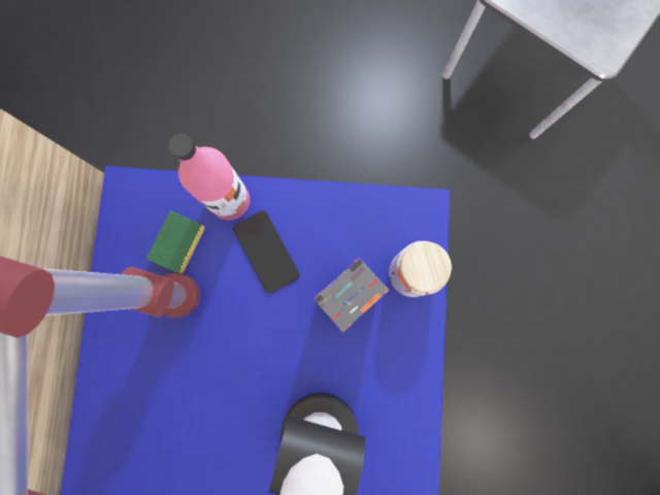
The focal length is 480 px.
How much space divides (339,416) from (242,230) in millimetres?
371

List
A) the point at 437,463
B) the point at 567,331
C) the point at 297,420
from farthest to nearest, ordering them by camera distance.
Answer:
the point at 567,331
the point at 437,463
the point at 297,420

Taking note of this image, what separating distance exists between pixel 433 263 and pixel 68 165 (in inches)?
26.39

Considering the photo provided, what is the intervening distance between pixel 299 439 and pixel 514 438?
3.981 feet

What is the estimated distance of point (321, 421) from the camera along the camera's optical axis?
2.483 ft

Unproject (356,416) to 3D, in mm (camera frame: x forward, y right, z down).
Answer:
(855, 47, 298)

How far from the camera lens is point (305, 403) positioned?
0.82 meters

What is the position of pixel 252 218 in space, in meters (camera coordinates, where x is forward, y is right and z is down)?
(0.894, -0.144, -0.054)

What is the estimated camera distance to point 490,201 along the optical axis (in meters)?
1.70

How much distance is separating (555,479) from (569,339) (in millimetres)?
453

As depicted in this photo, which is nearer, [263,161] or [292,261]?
[292,261]

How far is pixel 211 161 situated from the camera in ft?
2.25

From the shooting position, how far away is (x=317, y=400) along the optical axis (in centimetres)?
82.5

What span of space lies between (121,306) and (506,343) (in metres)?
1.36

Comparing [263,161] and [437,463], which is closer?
[437,463]

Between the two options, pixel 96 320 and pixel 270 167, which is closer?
pixel 96 320

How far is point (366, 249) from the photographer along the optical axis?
0.90 metres

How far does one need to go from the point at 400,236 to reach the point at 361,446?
391 millimetres

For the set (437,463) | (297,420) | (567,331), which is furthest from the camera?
(567,331)

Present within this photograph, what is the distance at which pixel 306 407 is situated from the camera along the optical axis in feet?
2.70

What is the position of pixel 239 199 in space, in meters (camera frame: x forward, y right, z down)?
(0.828, -0.155, -0.082)

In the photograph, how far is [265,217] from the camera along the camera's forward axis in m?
0.89

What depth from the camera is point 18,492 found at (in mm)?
472
